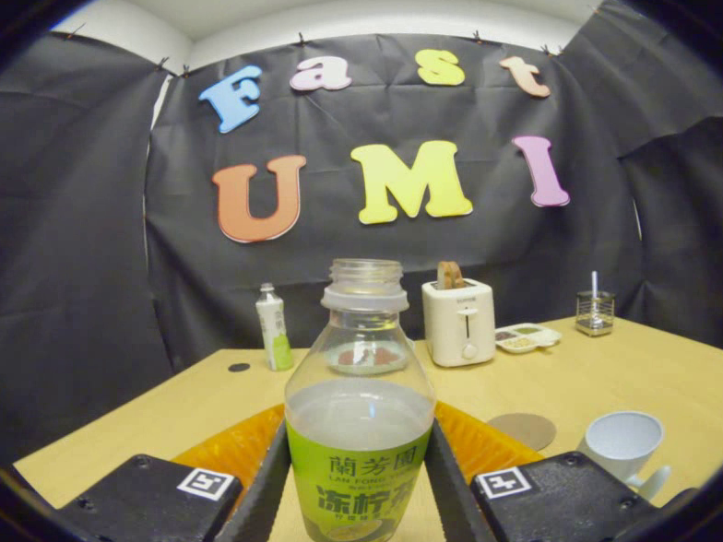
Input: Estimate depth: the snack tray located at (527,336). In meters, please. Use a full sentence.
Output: The estimated depth of the snack tray located at (527,336) from the camera is 0.587 meters.
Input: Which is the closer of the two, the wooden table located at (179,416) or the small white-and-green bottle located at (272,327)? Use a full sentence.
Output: The nearer to the camera, of the wooden table located at (179,416) and the small white-and-green bottle located at (272,327), is the wooden table.
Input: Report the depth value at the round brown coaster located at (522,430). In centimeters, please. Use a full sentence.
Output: From where the picture was taken, the round brown coaster located at (522,430) is about 26.0 centimeters away.
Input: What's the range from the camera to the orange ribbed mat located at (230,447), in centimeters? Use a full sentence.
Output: In this image, the depth of the orange ribbed mat located at (230,447) is roughly 8.5 centimeters.
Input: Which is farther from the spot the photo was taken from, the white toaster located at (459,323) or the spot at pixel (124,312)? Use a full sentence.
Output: As for the white toaster located at (459,323) and the spot at pixel (124,312), the farther away is the spot at pixel (124,312).
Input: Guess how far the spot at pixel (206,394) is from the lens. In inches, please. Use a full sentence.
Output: From the lens, the spot at pixel (206,394) is about 18.0 inches away.
